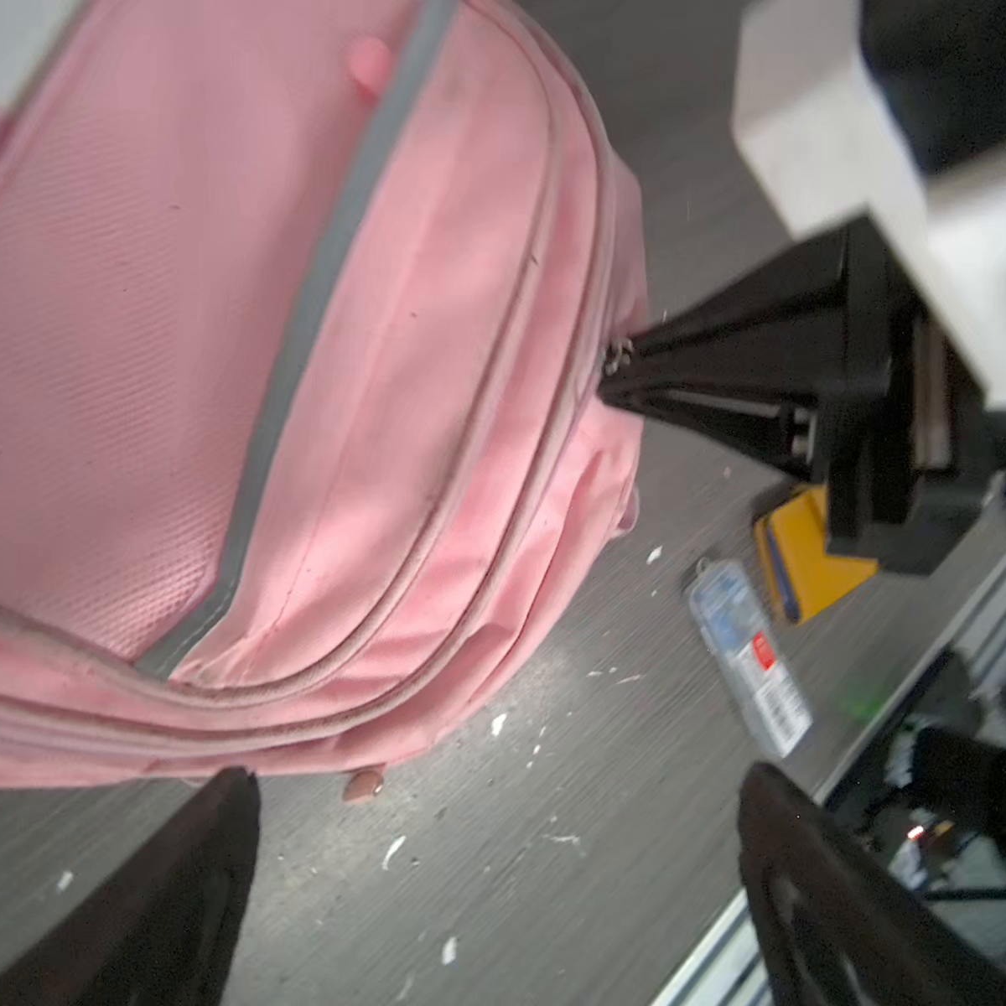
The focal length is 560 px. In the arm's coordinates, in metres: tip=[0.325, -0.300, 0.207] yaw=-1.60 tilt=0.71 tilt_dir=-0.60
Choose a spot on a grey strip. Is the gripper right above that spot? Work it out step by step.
Grey strip: pixel (418, 54)
Spot straight below the gripper: (354, 684)
Error right in the picture: about 0.006 m
Error up in the picture: about 0.179 m
Picture right, in the arm's axes = (cos(yaw), sin(yaw)) = (cos(-1.60), sin(-1.60)) = (-0.029, -1.000)
Picture up, in the arm's axes = (-sin(yaw), cos(yaw)) = (1.000, -0.029)
Move = error right * picture right + error up * picture up = 0.006 * (-0.029, -1.000) + 0.179 * (1.000, -0.029) = (0.179, -0.011) m
Goal = tip + move = (0.325, -0.300) + (0.179, -0.011) = (0.504, -0.311) m
Distance to move = sqrt(0.179^2 + (-0.011)^2) = 0.179 m
Lined up (within 0.02 m)? 0.179 >= 0.02, so no
